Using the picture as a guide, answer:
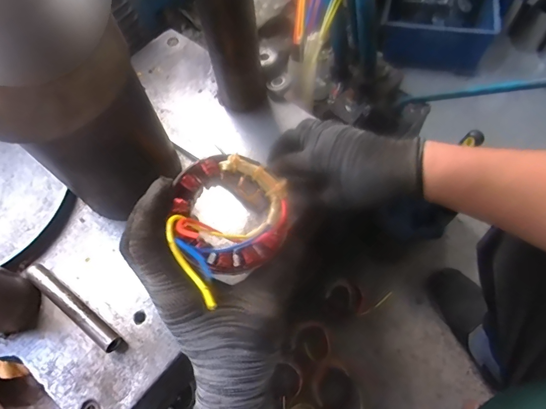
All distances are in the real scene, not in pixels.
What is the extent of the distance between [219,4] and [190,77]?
0.185 meters

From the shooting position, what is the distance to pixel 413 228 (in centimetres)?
69.3

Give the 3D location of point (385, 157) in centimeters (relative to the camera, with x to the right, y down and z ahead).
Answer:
(11.3, -4.7, 38.4)

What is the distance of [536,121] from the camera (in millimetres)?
1004

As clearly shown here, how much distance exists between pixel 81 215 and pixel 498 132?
0.987 m

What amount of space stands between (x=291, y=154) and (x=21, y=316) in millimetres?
343

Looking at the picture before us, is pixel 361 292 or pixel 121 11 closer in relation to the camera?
pixel 121 11

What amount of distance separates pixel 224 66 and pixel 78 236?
282mm

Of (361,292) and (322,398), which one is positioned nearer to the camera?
(322,398)

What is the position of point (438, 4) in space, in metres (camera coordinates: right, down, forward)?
(0.471, -0.568, 1.108)

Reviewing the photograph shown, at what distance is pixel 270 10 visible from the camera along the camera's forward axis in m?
0.703

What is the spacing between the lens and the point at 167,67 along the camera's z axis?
0.598 m

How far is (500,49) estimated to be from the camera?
1049 millimetres

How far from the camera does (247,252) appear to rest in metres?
0.273

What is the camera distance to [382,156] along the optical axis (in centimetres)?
38.6

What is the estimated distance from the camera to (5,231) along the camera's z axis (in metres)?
0.466

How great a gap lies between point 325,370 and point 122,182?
561 millimetres

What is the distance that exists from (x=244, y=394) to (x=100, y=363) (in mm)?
228

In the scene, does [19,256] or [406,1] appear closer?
[19,256]

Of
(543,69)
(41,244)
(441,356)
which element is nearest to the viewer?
(41,244)

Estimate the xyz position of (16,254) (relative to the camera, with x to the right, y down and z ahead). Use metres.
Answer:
(-0.303, 0.060, 0.456)

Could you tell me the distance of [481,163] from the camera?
362mm

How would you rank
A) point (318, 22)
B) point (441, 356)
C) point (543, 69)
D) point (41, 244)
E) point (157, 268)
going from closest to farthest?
point (157, 268) < point (41, 244) < point (318, 22) < point (441, 356) < point (543, 69)
